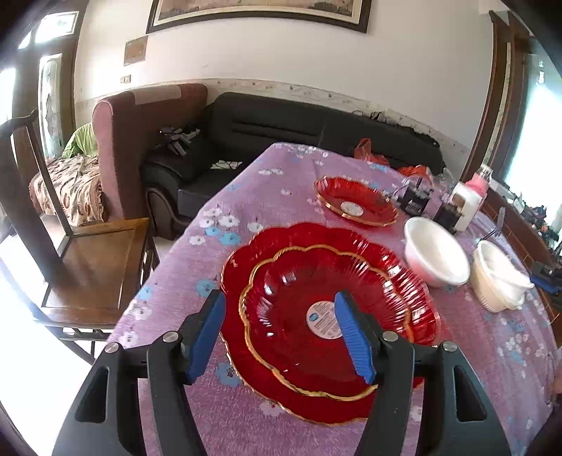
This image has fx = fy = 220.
closer to viewer the point at x=377, y=233 vs the point at x=317, y=171 ... The point at x=377, y=233.
the point at x=305, y=87 distance to camera ... 133.3 cm.
depth order the point at x=366, y=294 vs the point at x=133, y=206 - farther ... The point at x=133, y=206.
the point at x=450, y=164 or the point at x=359, y=385 in front ... The point at x=359, y=385.
